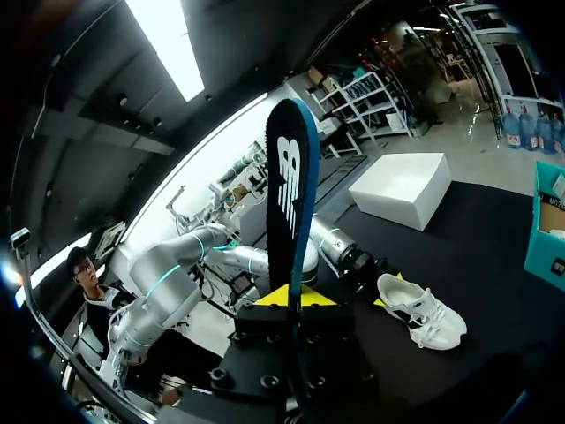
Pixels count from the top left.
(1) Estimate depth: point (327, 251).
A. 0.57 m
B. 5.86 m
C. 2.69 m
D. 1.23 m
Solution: A
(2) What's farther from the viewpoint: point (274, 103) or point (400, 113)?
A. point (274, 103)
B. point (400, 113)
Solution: A
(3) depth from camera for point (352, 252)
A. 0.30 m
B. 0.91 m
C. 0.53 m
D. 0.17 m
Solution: C
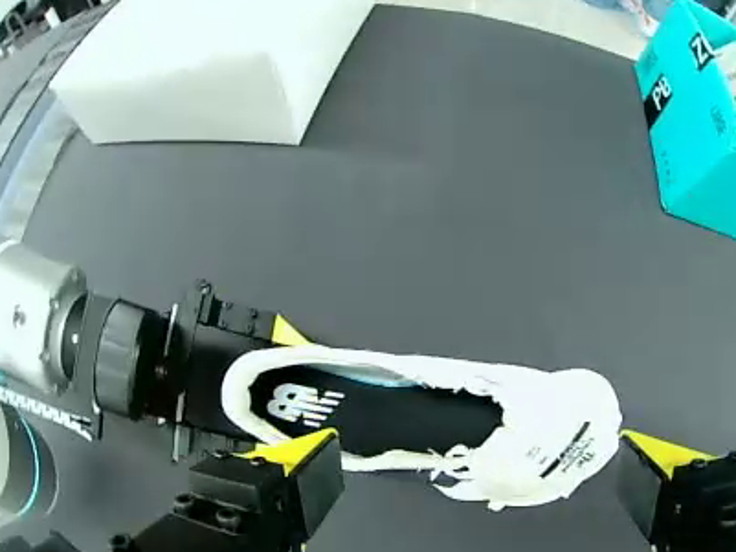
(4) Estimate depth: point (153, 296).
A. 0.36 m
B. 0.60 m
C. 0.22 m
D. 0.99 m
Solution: A
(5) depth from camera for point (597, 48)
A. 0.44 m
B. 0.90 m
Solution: A
